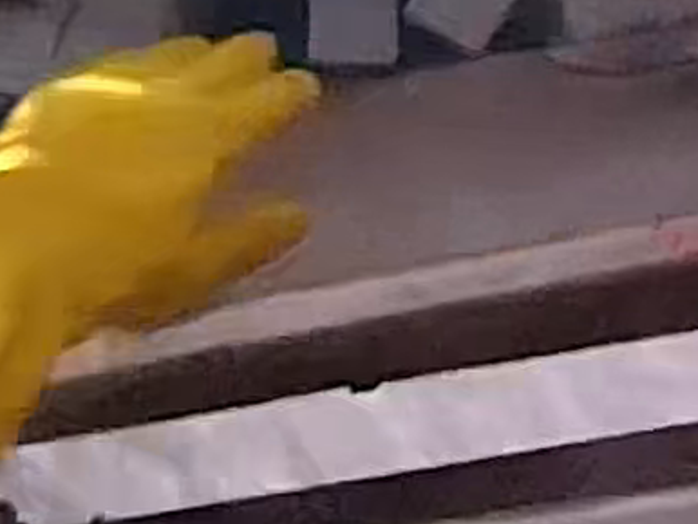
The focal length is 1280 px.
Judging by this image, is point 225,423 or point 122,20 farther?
point 225,423

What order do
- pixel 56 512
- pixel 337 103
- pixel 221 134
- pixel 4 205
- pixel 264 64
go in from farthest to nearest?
pixel 56 512 → pixel 337 103 → pixel 264 64 → pixel 221 134 → pixel 4 205

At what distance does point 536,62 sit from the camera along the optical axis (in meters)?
0.70

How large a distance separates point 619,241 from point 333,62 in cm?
23.3

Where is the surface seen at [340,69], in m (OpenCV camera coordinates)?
(-0.003, -0.102, 0.697)

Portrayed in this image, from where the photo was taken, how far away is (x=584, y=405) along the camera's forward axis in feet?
4.27

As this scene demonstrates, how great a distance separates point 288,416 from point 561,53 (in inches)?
25.53

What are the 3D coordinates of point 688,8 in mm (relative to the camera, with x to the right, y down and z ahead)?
(183, -138, 684)

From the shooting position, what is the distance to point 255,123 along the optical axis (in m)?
0.54

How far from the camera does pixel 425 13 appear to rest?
69.3 centimetres

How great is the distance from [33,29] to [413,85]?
199 mm

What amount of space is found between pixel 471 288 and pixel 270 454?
0.76 m

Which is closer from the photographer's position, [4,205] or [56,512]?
[4,205]

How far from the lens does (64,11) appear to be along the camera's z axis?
698 mm

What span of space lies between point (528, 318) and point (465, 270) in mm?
108

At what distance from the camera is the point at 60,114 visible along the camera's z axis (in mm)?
509

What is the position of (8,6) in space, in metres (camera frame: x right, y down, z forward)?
(-0.173, -0.131, 0.695)

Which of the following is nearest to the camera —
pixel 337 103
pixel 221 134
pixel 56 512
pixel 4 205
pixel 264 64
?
pixel 4 205

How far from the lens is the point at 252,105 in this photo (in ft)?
1.76

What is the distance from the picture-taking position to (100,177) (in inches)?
19.03

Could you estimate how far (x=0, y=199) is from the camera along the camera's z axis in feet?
1.51

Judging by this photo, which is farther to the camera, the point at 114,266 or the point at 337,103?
the point at 337,103

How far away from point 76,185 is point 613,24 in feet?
1.11
